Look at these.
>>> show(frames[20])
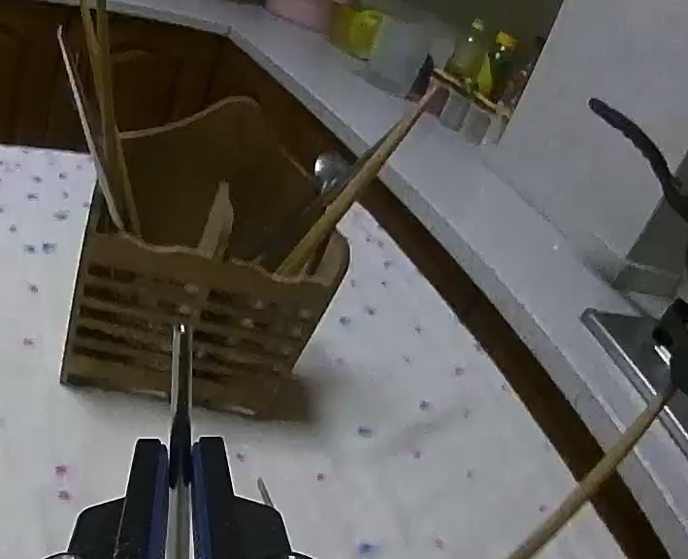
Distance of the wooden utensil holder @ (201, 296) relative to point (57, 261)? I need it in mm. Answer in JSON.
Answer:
{"value_mm": 179}
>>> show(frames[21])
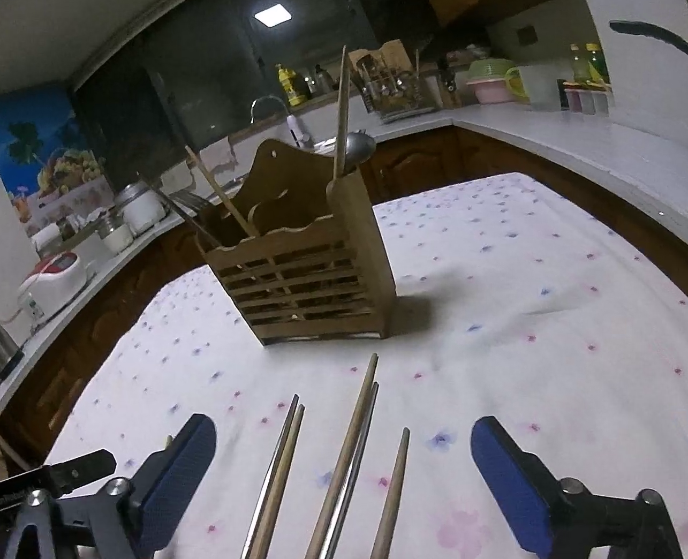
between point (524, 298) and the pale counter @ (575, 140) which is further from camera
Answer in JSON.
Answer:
{"value": "pale counter @ (575, 140)"}
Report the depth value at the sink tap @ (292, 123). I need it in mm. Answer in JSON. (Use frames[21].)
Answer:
{"value_mm": 1548}
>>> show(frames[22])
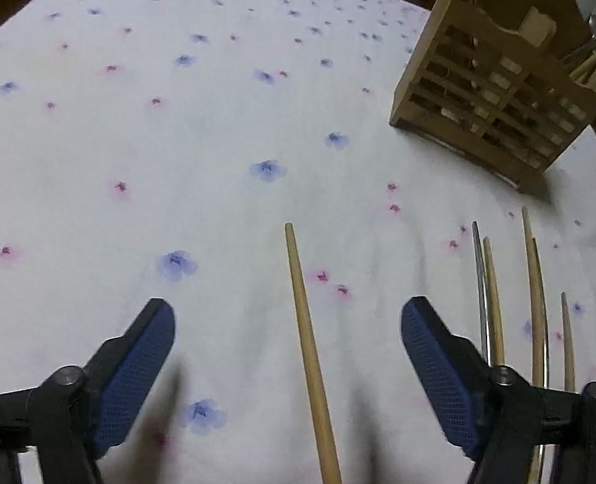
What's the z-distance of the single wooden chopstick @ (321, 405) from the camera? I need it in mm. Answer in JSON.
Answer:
{"value_mm": 156}
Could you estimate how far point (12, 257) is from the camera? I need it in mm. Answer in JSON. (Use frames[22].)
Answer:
{"value_mm": 143}
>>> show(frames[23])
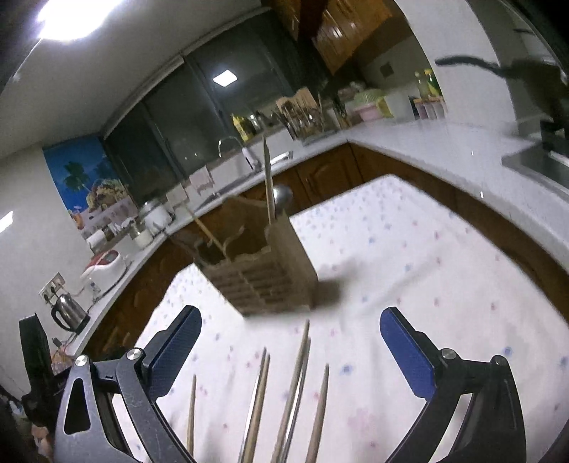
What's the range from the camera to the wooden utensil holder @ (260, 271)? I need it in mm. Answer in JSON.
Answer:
{"value_mm": 288}
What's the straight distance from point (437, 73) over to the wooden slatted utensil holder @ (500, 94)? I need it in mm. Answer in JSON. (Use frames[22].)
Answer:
{"value_mm": 51}
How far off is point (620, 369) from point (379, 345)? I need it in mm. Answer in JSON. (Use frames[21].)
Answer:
{"value_mm": 197}
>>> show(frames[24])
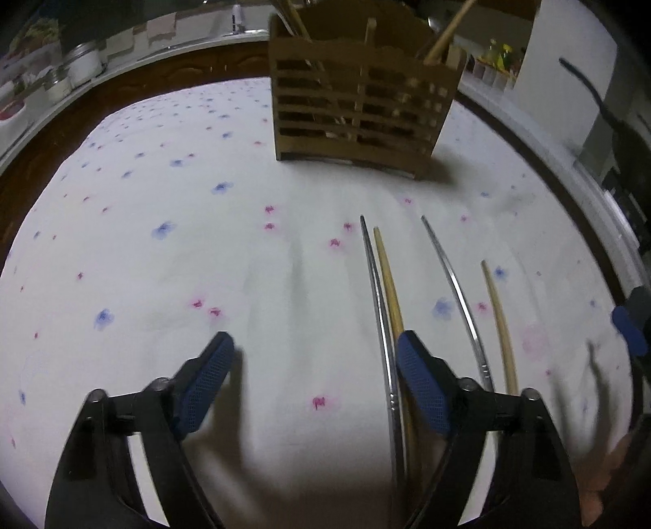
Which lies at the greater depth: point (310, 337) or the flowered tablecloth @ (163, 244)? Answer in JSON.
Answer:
{"value": "flowered tablecloth @ (163, 244)"}
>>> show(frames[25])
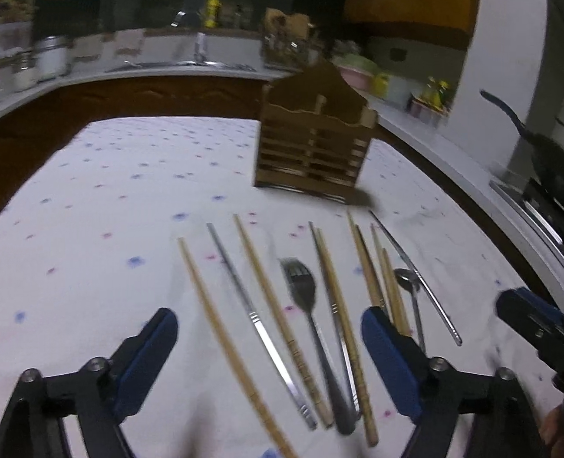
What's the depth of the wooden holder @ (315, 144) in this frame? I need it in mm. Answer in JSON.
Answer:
{"value_mm": 329}
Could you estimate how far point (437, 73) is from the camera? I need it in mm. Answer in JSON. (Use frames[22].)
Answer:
{"value_mm": 228}
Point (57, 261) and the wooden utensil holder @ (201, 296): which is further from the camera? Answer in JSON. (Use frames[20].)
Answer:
{"value": "point (57, 261)"}
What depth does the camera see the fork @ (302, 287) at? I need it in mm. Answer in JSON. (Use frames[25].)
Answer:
{"value_mm": 238}
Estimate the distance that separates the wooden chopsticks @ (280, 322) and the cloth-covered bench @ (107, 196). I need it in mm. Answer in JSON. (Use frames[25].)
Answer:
{"value_mm": 263}
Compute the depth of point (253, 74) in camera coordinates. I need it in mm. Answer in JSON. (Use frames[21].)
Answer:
{"value_mm": 1667}
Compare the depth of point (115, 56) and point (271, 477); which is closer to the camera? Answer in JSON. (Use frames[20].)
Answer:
{"value": "point (271, 477)"}
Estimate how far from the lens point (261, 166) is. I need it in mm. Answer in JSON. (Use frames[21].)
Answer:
{"value_mm": 294}
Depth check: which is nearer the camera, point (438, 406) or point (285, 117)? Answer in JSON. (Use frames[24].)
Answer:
{"value": "point (438, 406)"}
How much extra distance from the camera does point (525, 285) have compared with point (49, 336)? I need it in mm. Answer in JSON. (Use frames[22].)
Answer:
{"value_mm": 94}
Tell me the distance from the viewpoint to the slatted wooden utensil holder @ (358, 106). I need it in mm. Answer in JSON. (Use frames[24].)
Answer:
{"value_mm": 166}
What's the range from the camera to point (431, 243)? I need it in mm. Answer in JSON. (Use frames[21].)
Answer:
{"value_mm": 398}
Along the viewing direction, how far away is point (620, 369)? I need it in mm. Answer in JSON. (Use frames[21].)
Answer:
{"value_mm": 157}
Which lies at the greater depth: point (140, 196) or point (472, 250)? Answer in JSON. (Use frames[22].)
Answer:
{"value": "point (472, 250)"}
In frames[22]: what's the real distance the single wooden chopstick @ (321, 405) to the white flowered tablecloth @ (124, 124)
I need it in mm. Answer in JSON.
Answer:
{"value_mm": 193}
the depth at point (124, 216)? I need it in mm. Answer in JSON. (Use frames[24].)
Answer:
{"value_mm": 169}
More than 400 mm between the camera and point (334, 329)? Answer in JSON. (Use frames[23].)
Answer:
{"value": false}
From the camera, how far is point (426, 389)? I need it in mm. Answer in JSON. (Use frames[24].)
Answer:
{"value_mm": 81}
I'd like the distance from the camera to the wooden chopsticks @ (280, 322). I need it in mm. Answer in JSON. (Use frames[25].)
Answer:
{"value_mm": 205}
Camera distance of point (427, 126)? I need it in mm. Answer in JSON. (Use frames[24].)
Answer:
{"value_mm": 171}
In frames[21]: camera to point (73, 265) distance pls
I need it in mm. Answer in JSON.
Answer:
{"value_mm": 993}
